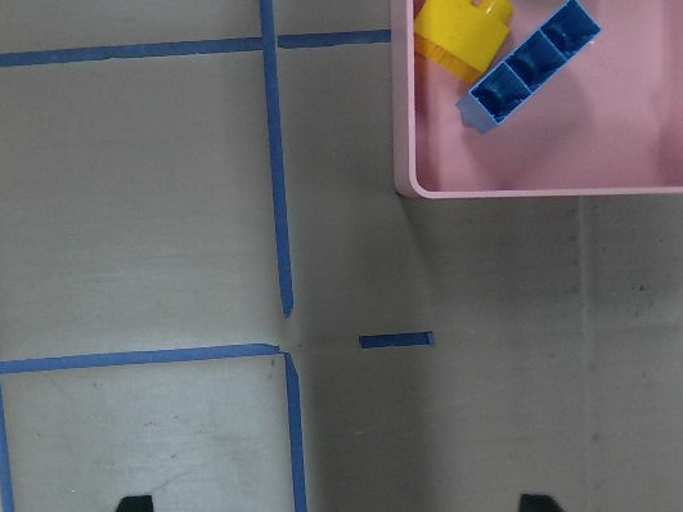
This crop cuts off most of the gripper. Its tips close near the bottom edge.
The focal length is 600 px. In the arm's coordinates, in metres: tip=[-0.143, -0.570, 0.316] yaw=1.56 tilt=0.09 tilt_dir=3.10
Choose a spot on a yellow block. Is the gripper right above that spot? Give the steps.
Yellow block: at (461, 34)
Spot straight below the gripper: (312, 350)
Error right in the picture: about 0.112 m
Error up in the picture: about 0.232 m
Picture right, in the arm's axes = (cos(yaw), sin(yaw)) = (cos(1.56), sin(1.56)) = (0.011, 1.000)
Picture up, in the arm's axes = (-sin(yaw), cos(yaw)) = (-1.000, 0.011)
Move = error right * picture right + error up * picture up = 0.112 * (0.011, 1.000) + 0.232 * (-1.000, 0.011) = (-0.231, 0.115) m
New position = tip + move = (-0.143, -0.570) + (-0.231, 0.115) = (-0.374, -0.455) m
Length of the move = sqrt((-0.231)^2 + 0.115^2) = 0.258 m
Lined up (within 0.02 m)? 0.258 >= 0.02, so no
